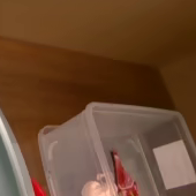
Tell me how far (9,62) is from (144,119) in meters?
0.24

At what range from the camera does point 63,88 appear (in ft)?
2.08

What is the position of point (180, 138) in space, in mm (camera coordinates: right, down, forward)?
(146, 76, 708)

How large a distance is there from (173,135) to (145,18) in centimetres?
21.8

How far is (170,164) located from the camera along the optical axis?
716 millimetres

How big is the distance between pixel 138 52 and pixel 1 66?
15.84 inches

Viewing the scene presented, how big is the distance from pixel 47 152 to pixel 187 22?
1.433 ft

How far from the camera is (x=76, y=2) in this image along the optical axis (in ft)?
1.83

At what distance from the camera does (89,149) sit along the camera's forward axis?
17.85 inches

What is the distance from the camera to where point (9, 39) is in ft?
1.88

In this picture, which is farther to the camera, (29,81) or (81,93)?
(81,93)

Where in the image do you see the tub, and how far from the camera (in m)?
(69, 143), 0.472 m

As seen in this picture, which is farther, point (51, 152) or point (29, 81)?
point (29, 81)

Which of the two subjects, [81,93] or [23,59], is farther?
[81,93]

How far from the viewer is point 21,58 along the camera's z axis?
0.58 meters

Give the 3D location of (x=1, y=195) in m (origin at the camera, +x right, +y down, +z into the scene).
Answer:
(-0.025, 0.026, 0.095)

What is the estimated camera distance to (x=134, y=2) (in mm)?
629

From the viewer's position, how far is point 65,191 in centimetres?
48.8
